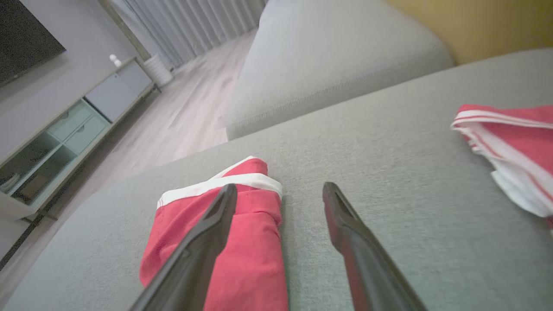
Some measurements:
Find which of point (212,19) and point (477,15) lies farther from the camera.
point (212,19)

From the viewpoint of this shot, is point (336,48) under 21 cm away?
nope

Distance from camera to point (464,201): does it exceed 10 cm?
yep

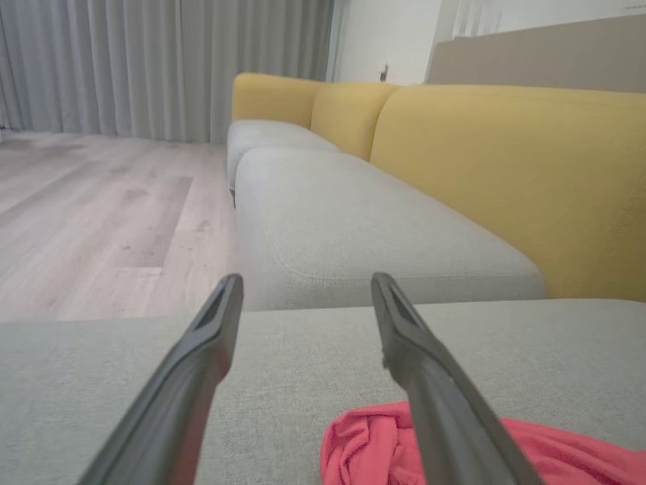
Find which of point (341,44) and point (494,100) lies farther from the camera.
point (341,44)

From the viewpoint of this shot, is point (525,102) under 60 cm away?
nope

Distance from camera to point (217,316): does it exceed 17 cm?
nope

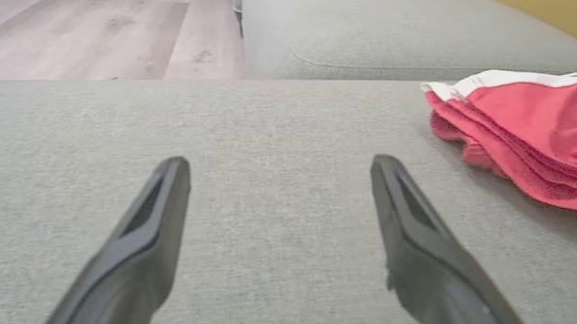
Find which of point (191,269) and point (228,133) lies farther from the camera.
point (228,133)

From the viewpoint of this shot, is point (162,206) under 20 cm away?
yep

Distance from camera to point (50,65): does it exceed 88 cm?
yep

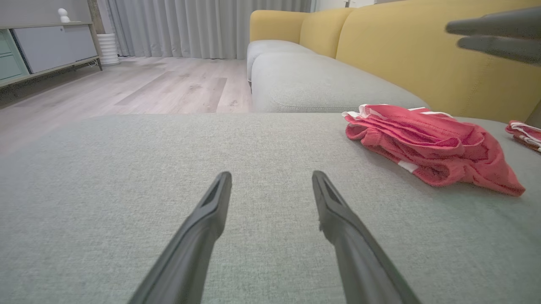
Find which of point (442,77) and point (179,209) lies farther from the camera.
point (442,77)

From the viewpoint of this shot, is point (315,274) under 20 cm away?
yep

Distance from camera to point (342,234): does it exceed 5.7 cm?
yep

